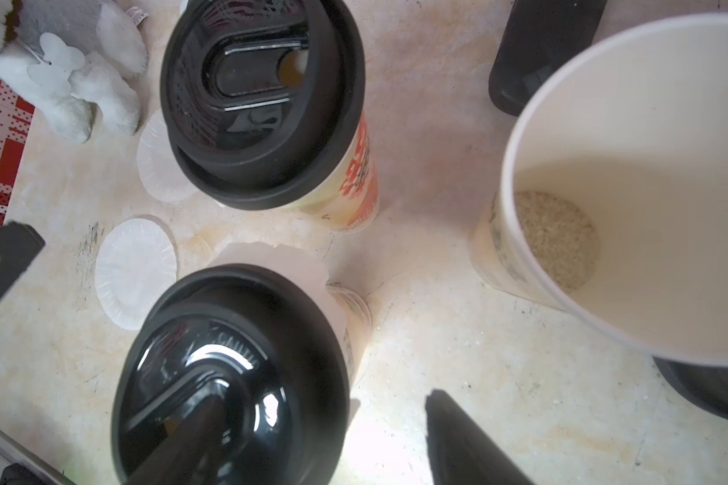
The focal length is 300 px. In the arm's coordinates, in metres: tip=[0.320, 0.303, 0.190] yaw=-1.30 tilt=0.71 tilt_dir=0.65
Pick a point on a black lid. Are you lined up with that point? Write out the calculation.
Black lid: at (236, 337)
Going straight down, the gripper lands at: (323, 419)
Gap right in the picture ≈ -0.026 m
Gap up in the picture ≈ 0.024 m
Picture right, in the arm's axes = (cos(yaw), sin(yaw)) = (cos(-1.30), sin(-1.30)) = (0.267, -0.964)
Picture up, in the arm's axes = (-sin(yaw), cos(yaw)) = (0.964, 0.267)
Move = gap right × picture right + gap up × picture up = -0.026 × (0.267, -0.964) + 0.024 × (0.964, 0.267) = (0.016, 0.031) m
New position = tip + move = (0.320, 0.303) + (0.016, 0.031) = (0.336, 0.334) m
Distance to move = √(0.016² + 0.031²) = 0.035 m
Lined up (within 0.02 m)? 0.035 ≥ 0.02, so no
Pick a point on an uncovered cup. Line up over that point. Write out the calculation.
Uncovered cup: at (628, 139)
Going straight down, the gripper lands at: (323, 419)
Gap right in the picture ≈ 0.115 m
Gap up in the picture ≈ 0.098 m
Picture right, in the arm's axes = (cos(yaw), sin(yaw)) = (cos(-1.30), sin(-1.30)) = (0.267, -0.964)
Picture up, in the arm's axes = (-sin(yaw), cos(yaw)) = (0.964, 0.267)
Move = gap right × picture right + gap up × picture up = 0.115 × (0.267, -0.964) + 0.098 × (0.964, 0.267) = (0.125, -0.085) m
New position = tip + move = (0.320, 0.303) + (0.125, -0.085) = (0.445, 0.218) m
Distance to move = √(0.125² + (-0.085)²) = 0.151 m
Already lined up (within 0.02 m)? 0.151 ≥ 0.02, so no
